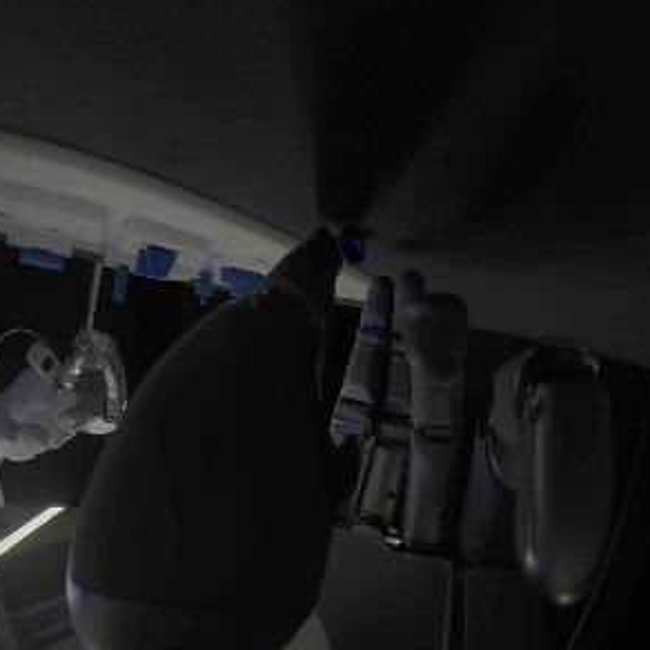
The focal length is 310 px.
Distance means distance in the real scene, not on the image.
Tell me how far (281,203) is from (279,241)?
0.040m

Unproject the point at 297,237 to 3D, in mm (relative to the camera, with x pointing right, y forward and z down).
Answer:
(-15, 167, -40)

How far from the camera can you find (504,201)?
0.257 ft

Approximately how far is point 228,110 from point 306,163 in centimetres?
2.9

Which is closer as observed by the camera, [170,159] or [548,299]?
[170,159]

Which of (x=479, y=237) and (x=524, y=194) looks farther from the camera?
(x=479, y=237)

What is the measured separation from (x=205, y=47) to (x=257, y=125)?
0.026 metres

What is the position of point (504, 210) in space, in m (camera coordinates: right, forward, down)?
(0.056, 0.083, -0.029)

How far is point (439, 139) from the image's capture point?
6.3 cm

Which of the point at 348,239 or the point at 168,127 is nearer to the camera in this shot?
the point at 168,127

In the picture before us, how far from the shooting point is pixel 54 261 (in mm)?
273

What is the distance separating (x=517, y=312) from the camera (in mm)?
203

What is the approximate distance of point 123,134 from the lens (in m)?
0.078

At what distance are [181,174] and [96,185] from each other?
43mm

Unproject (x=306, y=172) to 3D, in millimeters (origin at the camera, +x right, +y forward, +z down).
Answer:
(-6, 94, -40)

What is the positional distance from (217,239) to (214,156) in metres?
0.095

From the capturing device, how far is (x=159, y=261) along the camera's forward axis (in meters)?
0.182

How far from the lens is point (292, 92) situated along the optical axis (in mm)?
58

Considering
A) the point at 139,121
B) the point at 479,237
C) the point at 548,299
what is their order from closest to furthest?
the point at 139,121 → the point at 479,237 → the point at 548,299

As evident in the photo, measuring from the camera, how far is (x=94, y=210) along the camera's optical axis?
131mm

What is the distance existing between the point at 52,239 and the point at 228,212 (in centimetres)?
22.0

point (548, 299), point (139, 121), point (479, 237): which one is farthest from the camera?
point (548, 299)

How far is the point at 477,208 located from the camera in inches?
3.47
